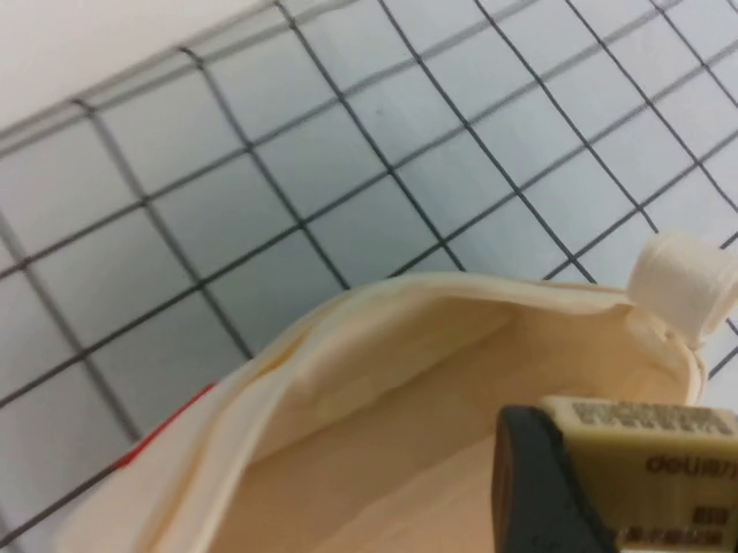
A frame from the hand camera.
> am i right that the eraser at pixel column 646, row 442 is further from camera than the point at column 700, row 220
No.
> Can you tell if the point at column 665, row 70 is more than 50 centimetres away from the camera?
No.
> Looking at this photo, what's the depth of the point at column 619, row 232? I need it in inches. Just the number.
14.3
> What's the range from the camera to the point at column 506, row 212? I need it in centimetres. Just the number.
35.0
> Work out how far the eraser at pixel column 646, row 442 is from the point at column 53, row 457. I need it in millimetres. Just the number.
218
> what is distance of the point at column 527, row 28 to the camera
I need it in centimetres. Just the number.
39.5
